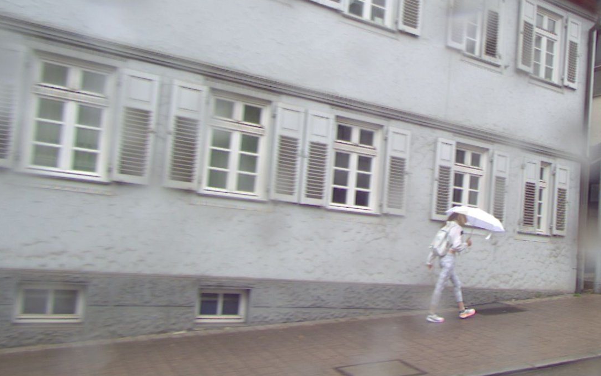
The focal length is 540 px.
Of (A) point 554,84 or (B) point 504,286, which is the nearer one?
(B) point 504,286

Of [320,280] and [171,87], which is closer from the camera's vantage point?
[171,87]

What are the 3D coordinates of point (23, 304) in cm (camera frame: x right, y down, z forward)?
(-322, 133, 693)

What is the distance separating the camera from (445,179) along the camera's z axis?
30.2ft

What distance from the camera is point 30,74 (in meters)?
7.01

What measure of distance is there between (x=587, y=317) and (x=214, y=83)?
6544 mm

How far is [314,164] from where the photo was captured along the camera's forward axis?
27.1 feet

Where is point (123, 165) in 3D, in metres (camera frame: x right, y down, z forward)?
(-2.17, -0.26, 7.20)

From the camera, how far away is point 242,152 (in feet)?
27.3

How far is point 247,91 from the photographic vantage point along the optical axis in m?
8.00

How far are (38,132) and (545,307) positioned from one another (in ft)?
29.6

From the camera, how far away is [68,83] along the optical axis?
714 centimetres

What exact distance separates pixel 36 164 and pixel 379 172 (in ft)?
15.6

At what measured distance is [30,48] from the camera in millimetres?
6950

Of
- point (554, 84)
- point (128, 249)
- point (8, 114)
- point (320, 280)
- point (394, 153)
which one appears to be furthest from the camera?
point (554, 84)

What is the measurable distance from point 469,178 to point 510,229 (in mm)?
1236

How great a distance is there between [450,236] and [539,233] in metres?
3.46

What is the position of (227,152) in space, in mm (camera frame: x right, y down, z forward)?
(-995, -474, 7909)

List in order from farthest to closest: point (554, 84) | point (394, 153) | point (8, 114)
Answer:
point (554, 84), point (394, 153), point (8, 114)

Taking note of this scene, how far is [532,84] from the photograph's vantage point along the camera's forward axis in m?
10.1

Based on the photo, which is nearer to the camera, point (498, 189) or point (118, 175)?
point (118, 175)

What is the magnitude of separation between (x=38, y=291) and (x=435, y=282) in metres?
5.24

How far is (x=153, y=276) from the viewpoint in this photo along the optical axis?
7.34 meters
